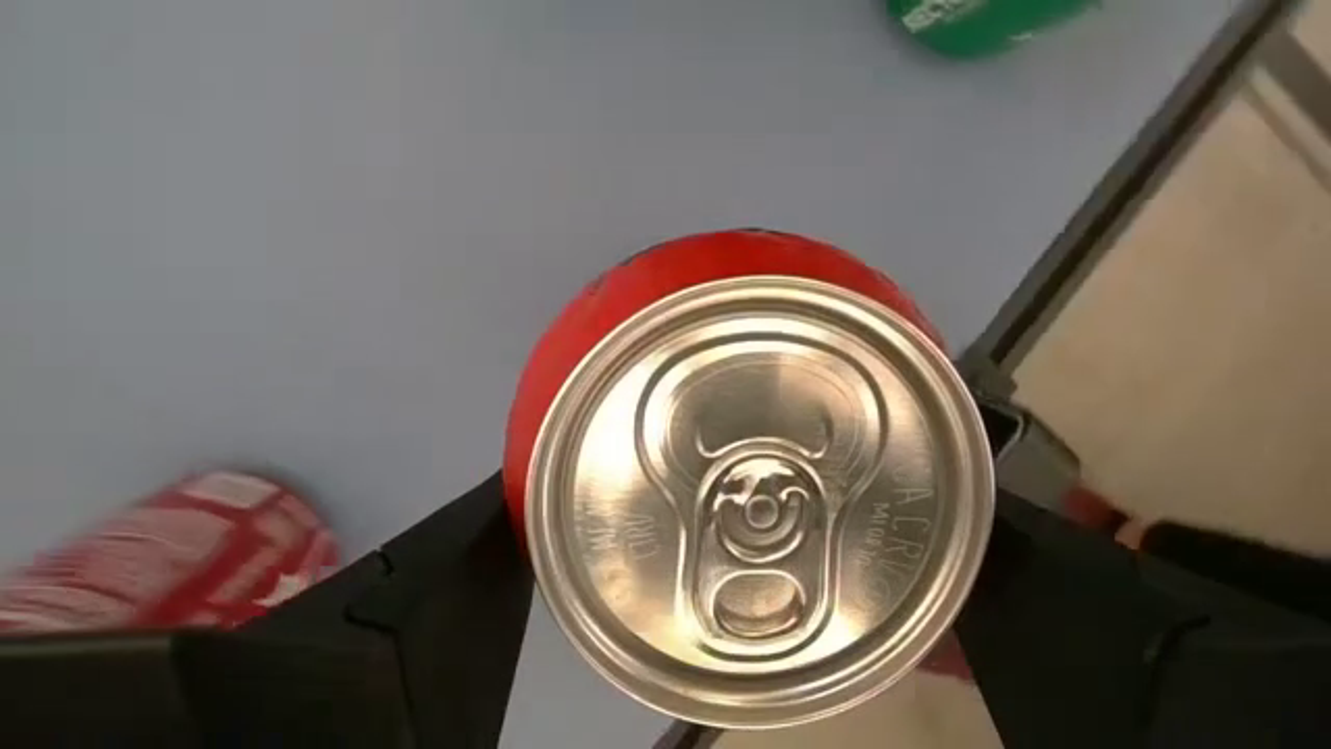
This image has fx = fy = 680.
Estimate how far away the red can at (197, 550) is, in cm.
17.1
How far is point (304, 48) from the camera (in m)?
0.19
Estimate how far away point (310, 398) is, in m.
0.21
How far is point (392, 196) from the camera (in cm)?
20.5
